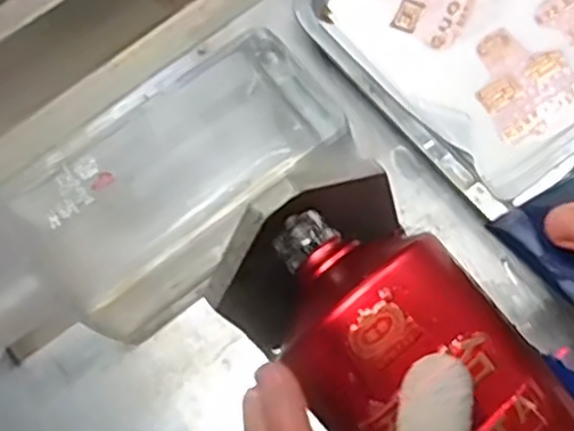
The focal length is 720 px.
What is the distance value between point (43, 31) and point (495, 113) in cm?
29.0

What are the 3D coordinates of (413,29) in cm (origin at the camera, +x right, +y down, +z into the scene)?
(8.1, -11.7, 45.2)

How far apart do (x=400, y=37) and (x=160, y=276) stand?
0.670ft

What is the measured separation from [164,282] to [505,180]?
0.197 metres

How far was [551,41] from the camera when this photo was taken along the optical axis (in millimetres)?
432

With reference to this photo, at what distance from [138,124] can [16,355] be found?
0.150 metres

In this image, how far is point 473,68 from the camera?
0.434 meters

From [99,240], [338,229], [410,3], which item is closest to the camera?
[338,229]

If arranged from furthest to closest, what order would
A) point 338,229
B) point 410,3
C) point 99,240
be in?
point 410,3 > point 99,240 > point 338,229

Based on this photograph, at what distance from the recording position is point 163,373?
41.6 centimetres

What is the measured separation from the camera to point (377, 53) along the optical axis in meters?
0.447

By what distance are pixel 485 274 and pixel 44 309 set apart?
0.792 feet

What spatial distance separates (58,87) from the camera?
20.82 inches

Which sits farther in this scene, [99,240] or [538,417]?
[99,240]

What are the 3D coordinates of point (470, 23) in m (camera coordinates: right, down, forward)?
(0.117, -0.122, 0.448)

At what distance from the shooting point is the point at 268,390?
249mm

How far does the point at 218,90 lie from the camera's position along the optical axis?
41.4 centimetres

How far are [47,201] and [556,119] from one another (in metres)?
0.288

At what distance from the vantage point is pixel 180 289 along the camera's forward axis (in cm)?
40.9

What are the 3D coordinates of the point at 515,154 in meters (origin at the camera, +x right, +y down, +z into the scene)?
(0.133, -0.036, 0.407)

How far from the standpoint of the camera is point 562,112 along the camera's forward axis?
1.355ft

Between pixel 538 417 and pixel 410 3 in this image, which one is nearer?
pixel 538 417
